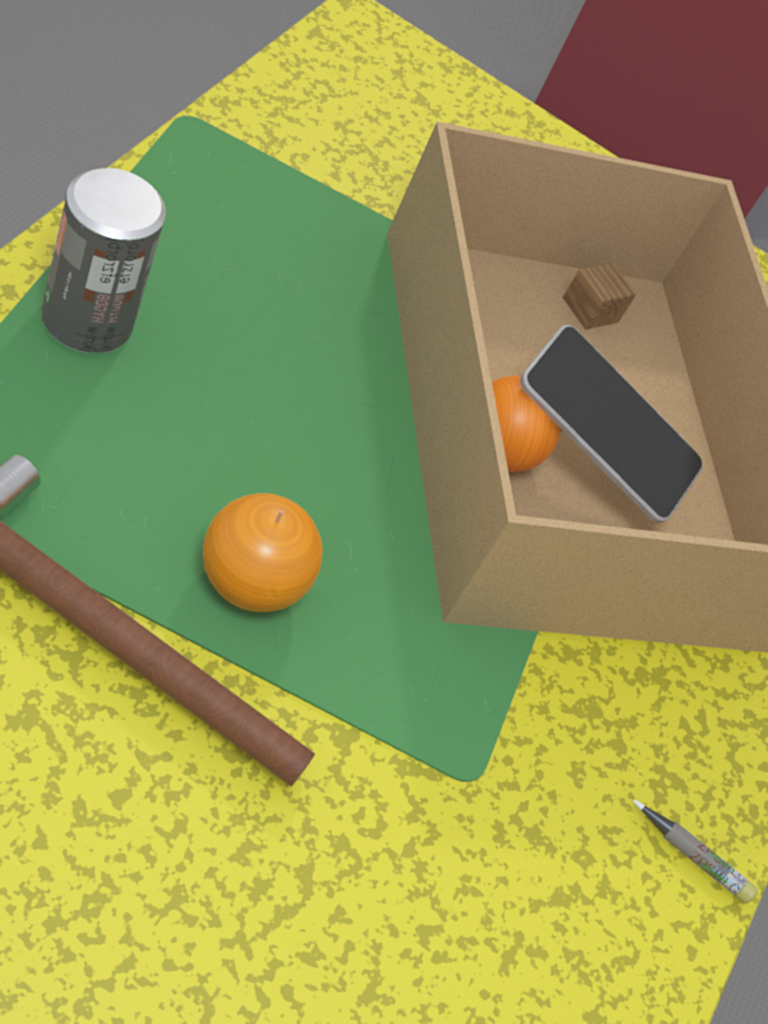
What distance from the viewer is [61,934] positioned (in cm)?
84.7

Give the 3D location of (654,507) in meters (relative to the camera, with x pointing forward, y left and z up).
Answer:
(1.115, -0.196, 0.003)

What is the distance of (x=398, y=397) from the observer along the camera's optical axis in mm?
1168

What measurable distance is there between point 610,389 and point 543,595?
182mm

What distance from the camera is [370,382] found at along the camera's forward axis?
1168 millimetres

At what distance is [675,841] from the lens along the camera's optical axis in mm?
1003

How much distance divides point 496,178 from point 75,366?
37.8 centimetres

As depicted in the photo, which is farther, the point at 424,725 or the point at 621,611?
the point at 621,611

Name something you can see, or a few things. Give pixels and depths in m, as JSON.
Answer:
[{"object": "can", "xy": [102, 259], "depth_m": 1.018}, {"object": "cube", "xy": [599, 296], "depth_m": 1.253}]

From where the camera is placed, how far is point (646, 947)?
960mm

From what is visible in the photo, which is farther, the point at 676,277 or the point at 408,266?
the point at 676,277

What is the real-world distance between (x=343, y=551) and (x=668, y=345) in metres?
0.397

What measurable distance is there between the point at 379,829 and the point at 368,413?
335mm

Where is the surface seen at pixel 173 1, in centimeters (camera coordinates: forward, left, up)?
(265.3, 36.3, 88.1)

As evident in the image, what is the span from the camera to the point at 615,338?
1.285 meters

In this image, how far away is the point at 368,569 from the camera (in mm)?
1061

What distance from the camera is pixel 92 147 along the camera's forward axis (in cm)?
237.3

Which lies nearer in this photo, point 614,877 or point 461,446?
point 614,877
